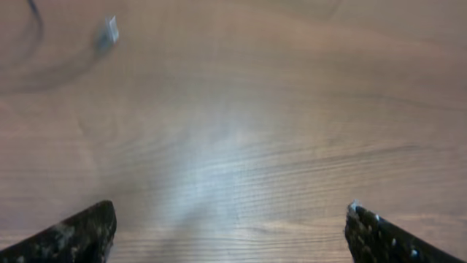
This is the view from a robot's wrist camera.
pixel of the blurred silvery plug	[109, 31]
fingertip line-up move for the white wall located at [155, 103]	white wall not visible
